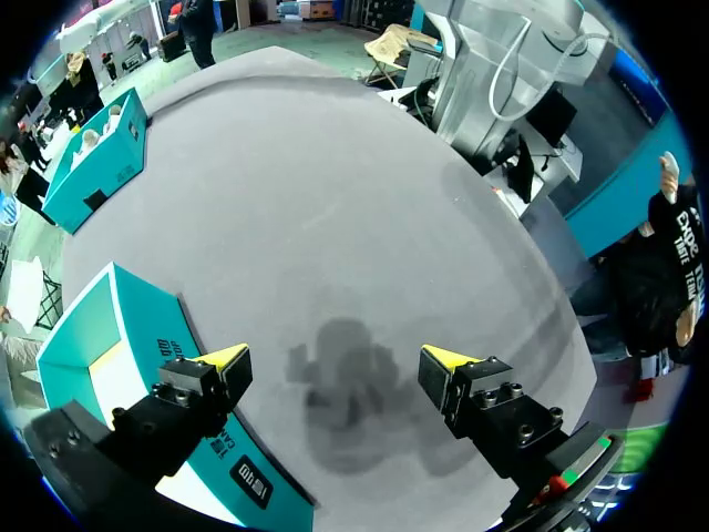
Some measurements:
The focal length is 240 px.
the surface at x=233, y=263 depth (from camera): 308 mm.
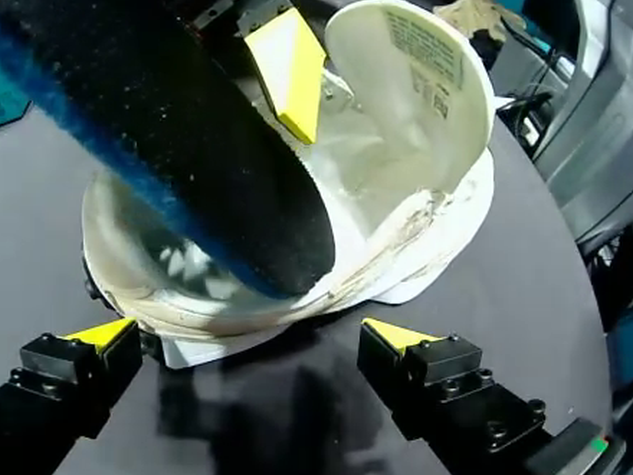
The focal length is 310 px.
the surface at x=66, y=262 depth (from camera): 165 mm.
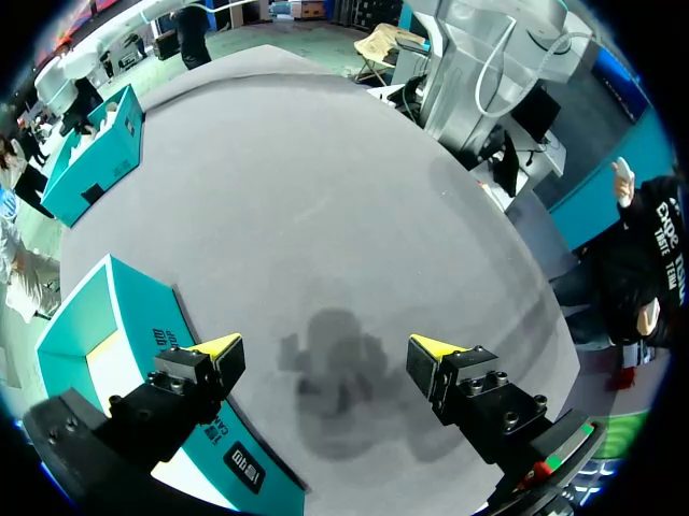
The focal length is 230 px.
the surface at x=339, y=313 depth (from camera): 294 mm.
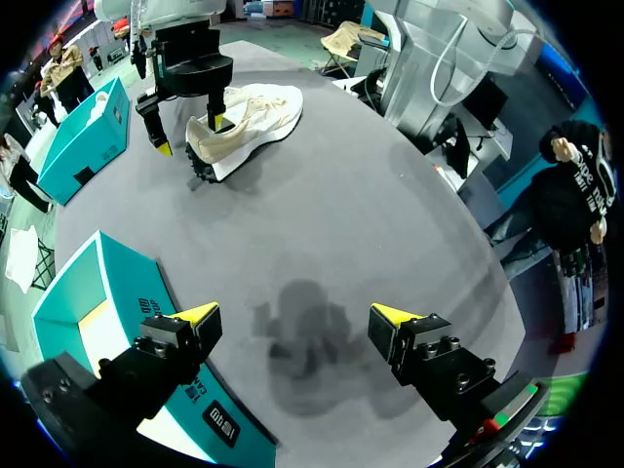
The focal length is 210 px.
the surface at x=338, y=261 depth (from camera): 310 mm.
